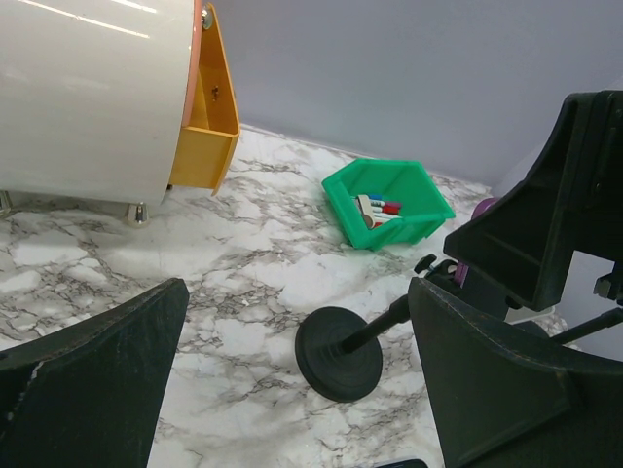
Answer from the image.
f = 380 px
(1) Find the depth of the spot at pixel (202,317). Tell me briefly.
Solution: 403 mm, roughly.
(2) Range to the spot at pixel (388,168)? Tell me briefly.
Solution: 614 mm from the camera.
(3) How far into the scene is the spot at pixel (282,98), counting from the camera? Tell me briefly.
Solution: It's roughly 605 mm from the lens.
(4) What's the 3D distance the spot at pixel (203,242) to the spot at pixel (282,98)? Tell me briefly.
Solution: I'd say 283 mm.
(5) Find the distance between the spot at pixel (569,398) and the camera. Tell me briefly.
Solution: 56 mm or so.
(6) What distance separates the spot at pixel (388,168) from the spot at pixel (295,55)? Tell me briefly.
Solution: Estimated: 221 mm.
